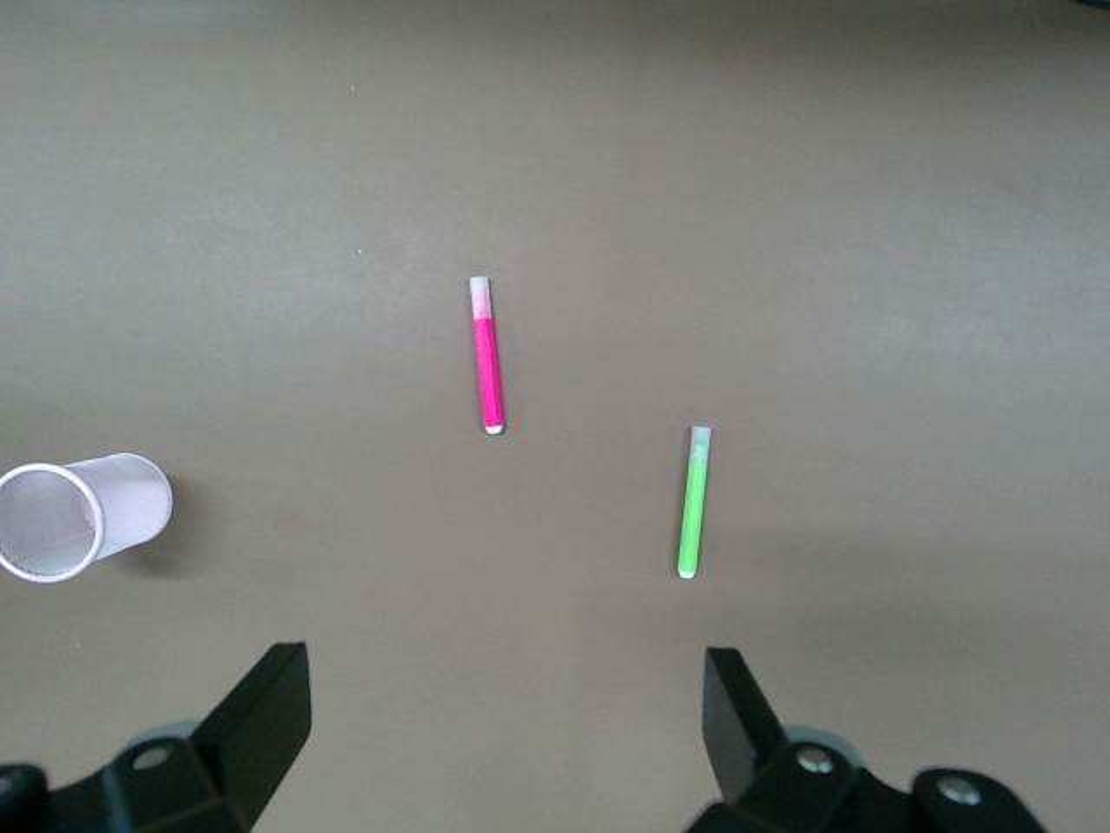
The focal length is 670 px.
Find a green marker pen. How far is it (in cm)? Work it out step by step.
Location: (699, 438)
Opposite edges: (686, 578), (702, 427)
Size in pixels = √((702 - 686)² + (578 - 427)²) = 152 px
Actual size ≈ 13.2 cm
Depth = focal length × actual size / size in pixels = 670 × 13.2 / 152 = 58.2 cm
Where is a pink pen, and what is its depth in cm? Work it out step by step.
Location: (479, 285)
Opposite edges: (479, 276), (494, 433)
Size in pixels = √((494 - 479)² + (433 - 276)²) = 158 px
Actual size ≈ 13.3 cm
Depth = focal length × actual size / size in pixels = 670 × 13.3 / 158 = 56.4 cm
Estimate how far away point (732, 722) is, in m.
0.122
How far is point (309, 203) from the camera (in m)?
0.570
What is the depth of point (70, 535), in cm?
54.9
